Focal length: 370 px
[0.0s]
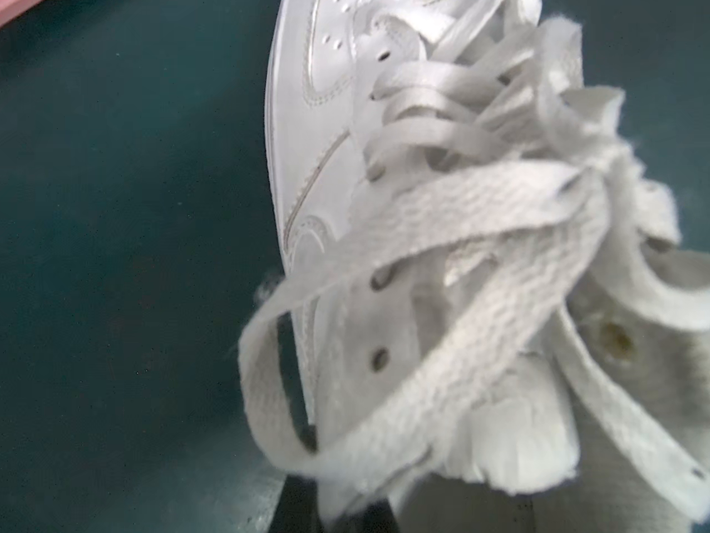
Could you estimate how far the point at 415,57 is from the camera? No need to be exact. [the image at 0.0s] 4 in
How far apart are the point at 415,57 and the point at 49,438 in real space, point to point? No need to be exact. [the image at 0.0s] 7 in
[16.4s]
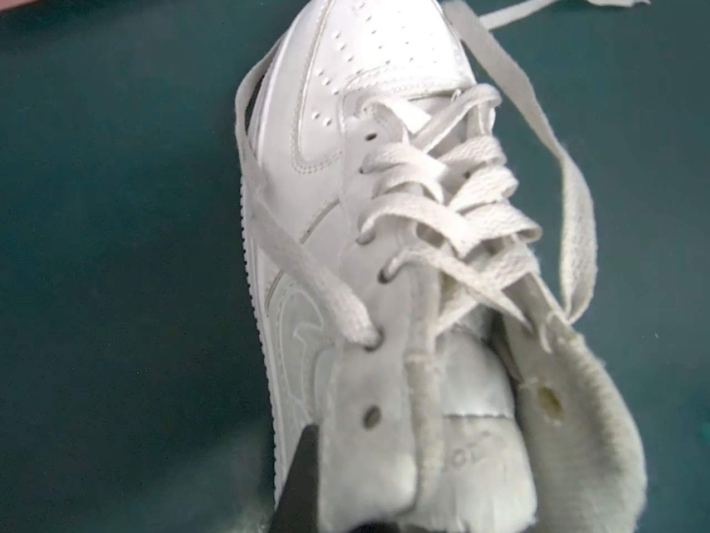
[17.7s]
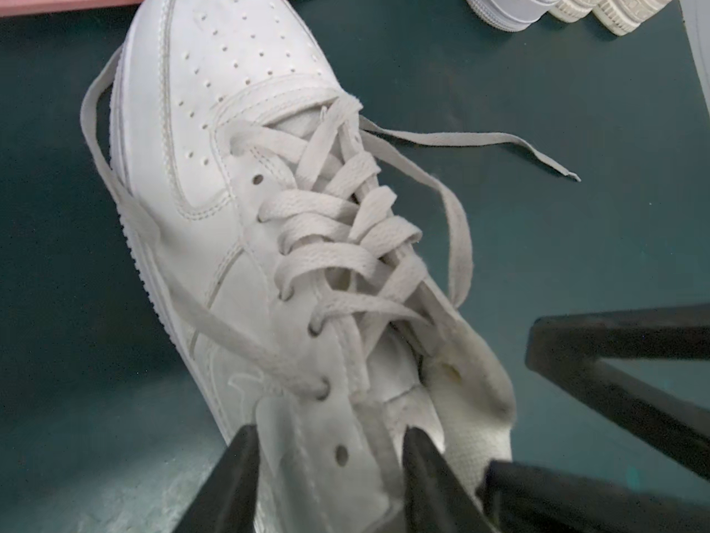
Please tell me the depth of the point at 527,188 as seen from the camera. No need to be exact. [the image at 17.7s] 11 in
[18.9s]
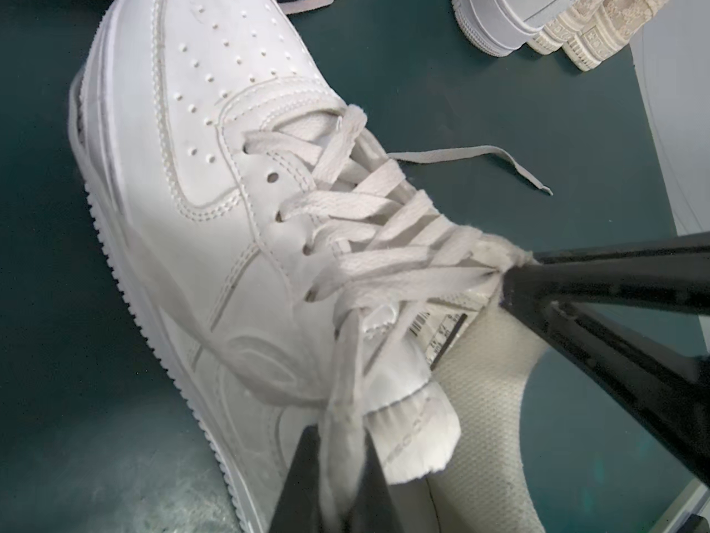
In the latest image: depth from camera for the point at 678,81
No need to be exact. 20 in
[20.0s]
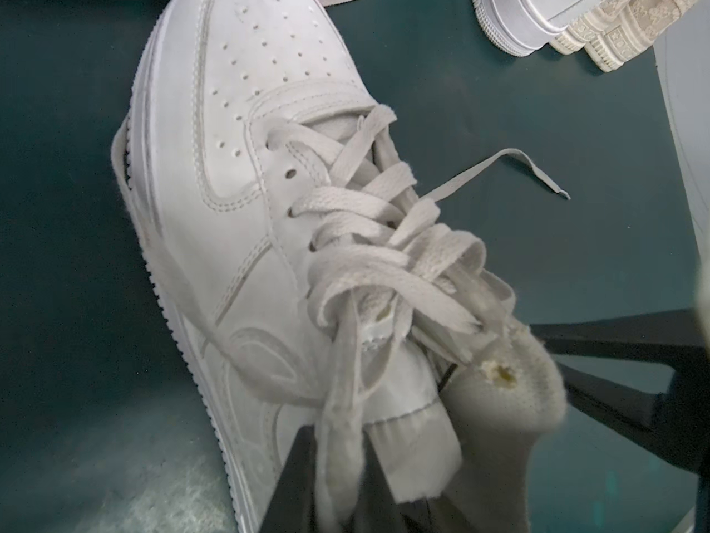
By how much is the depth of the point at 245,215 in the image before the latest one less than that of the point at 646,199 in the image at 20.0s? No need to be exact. 12 in
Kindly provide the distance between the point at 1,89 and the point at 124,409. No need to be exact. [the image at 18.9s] 5 in
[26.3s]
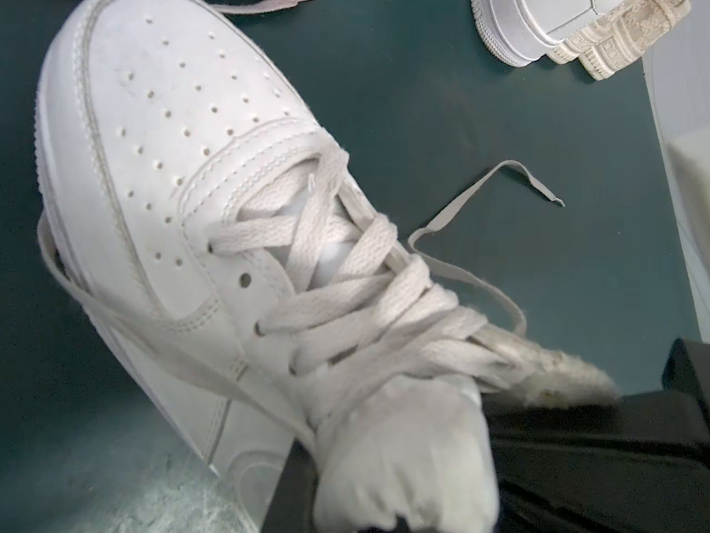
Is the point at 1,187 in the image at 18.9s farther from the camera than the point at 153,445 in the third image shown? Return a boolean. false
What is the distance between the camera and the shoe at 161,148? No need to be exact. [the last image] 4 in
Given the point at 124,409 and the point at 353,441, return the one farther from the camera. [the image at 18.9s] the point at 124,409
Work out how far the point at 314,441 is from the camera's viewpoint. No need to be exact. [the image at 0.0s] 3 in
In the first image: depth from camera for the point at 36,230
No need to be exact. 6 in
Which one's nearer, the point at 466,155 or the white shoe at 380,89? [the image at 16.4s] the point at 466,155
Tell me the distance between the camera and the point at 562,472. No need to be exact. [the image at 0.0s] 3 in
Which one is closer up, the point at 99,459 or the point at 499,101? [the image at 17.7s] the point at 99,459
